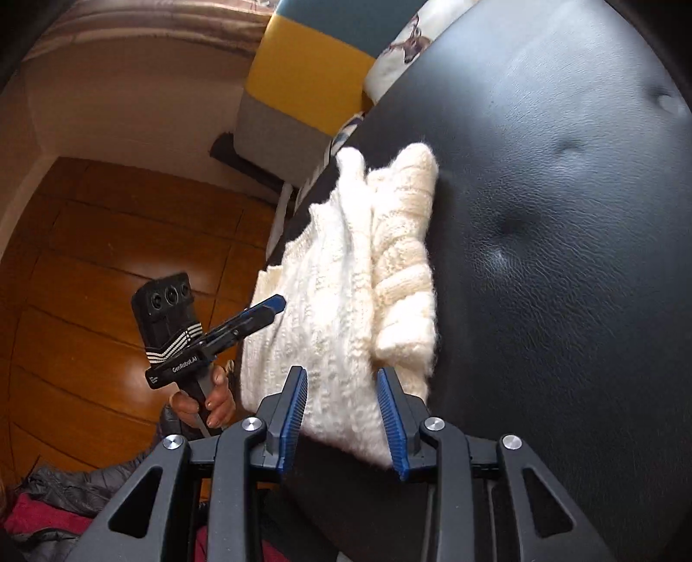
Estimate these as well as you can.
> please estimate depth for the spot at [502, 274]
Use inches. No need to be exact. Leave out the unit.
4
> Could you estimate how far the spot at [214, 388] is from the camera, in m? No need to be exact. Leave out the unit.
0.26
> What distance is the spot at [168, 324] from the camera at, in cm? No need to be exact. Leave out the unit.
23
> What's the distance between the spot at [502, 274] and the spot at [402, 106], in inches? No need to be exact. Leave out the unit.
11
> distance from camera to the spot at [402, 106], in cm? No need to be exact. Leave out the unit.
25
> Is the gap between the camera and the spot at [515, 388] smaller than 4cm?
no
